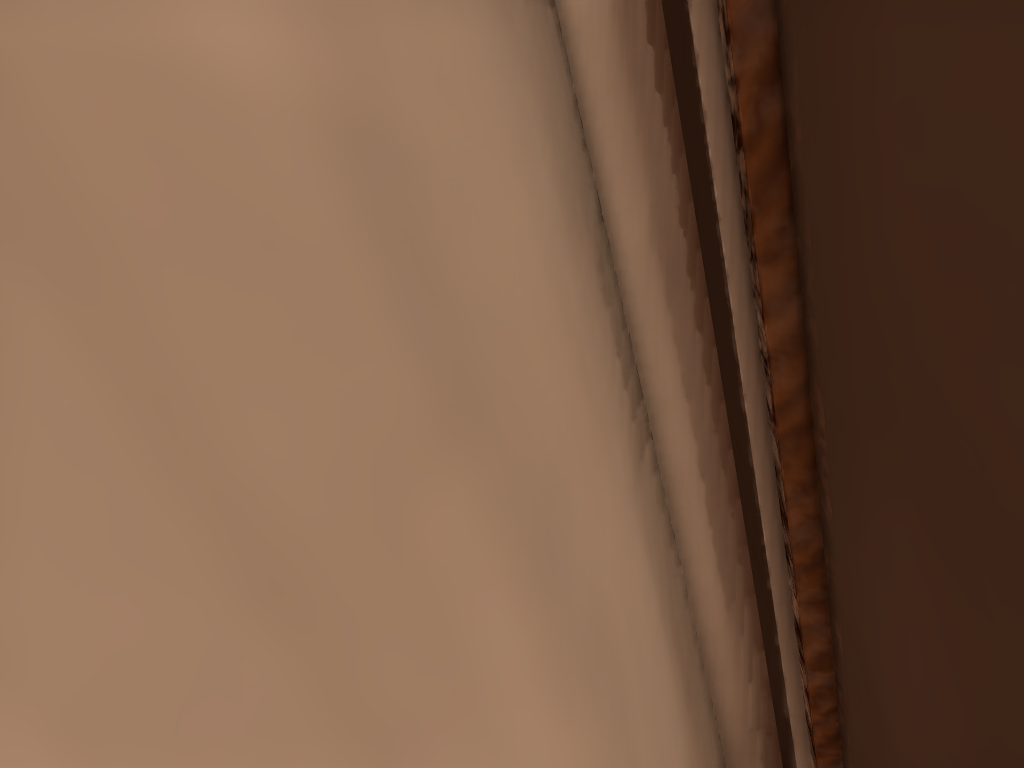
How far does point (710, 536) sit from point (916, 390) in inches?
28.52

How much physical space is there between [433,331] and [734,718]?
133.2 centimetres

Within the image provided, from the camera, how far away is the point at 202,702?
0.054m

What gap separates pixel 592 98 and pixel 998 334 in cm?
60.3

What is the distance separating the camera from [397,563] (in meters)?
0.093

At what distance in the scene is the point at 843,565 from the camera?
41.2 centimetres

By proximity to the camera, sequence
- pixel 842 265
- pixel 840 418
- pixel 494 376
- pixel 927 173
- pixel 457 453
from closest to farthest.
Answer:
pixel 457 453 → pixel 494 376 → pixel 927 173 → pixel 842 265 → pixel 840 418

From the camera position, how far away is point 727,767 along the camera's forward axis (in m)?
1.125

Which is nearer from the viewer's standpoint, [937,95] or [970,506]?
[937,95]

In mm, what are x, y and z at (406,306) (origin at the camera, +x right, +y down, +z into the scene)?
(-27, -20, 114)

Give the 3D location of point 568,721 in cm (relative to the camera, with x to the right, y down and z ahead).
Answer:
(2.1, 12.5, 16.7)

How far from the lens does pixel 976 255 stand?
16.6cm

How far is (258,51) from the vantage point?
8.2cm

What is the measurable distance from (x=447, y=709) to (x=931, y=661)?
1.077ft

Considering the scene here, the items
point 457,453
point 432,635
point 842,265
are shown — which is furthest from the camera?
point 842,265

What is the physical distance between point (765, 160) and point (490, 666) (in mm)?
395

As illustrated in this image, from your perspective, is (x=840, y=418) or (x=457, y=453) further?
(x=840, y=418)

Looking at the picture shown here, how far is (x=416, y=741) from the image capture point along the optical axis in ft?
0.289

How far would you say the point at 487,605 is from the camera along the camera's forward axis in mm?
125

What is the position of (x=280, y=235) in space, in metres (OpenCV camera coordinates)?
(-0.041, -0.026, 0.079)

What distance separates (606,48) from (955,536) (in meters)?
0.652

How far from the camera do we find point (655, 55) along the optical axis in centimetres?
59.1
